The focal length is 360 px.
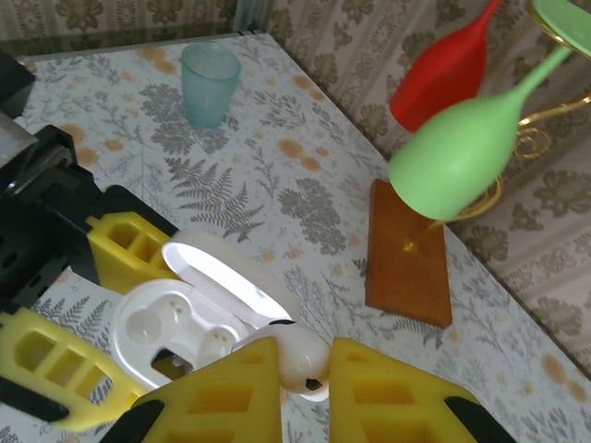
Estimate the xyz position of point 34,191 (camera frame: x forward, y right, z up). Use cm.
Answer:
(13.2, -9.8, 1.1)

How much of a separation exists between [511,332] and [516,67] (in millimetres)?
365

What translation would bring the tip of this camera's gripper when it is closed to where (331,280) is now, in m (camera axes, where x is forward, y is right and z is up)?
(0.375, 0.043, -0.041)

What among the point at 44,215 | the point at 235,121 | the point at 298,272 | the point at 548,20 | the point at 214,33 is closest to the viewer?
the point at 44,215

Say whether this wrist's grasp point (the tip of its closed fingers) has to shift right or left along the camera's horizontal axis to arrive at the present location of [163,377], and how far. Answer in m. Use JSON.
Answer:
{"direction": "left", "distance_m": 0.051}

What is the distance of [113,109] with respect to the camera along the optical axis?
0.50 metres

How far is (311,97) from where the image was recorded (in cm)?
66.6

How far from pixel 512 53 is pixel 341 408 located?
534 mm

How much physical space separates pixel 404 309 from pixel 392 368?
414 millimetres

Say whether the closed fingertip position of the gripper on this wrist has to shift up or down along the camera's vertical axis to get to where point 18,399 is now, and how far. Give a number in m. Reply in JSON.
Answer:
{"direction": "down", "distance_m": 0.019}

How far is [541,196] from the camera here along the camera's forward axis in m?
0.49

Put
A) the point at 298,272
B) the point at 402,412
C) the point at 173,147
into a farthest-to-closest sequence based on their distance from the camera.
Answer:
the point at 173,147
the point at 298,272
the point at 402,412

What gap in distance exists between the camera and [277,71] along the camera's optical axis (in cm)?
67.4

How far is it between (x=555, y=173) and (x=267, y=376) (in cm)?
53.3

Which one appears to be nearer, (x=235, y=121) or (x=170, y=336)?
(x=170, y=336)

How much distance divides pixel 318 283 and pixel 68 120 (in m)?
0.39

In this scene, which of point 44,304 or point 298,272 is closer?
point 44,304

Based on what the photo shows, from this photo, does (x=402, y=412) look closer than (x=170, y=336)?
Yes

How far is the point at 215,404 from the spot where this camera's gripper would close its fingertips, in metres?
0.03

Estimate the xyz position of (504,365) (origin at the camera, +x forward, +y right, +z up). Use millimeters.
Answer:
(484, 280, -195)

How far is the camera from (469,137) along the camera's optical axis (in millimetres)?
280

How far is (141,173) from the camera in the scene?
0.46 meters

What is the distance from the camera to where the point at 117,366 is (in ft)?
0.42

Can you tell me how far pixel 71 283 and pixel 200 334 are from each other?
0.29 m

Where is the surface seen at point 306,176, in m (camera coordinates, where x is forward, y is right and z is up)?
(0.552, 0.012, 0.068)

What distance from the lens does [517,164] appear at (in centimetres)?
49.8

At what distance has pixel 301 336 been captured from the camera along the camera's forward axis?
0.284 feet
